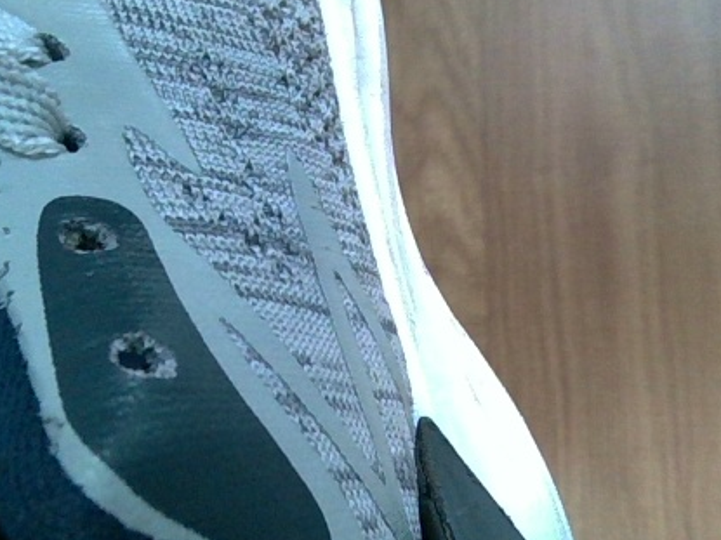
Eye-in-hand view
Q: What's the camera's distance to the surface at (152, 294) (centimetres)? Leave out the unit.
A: 6.4
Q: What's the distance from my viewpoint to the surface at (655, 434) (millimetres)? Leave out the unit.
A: 308
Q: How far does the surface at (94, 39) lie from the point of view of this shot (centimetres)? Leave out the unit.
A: 7.7
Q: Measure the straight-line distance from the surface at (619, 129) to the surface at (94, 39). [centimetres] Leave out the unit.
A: 29.6
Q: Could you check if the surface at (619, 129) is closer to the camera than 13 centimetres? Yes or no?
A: no
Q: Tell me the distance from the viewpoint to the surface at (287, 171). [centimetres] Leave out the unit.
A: 8.5
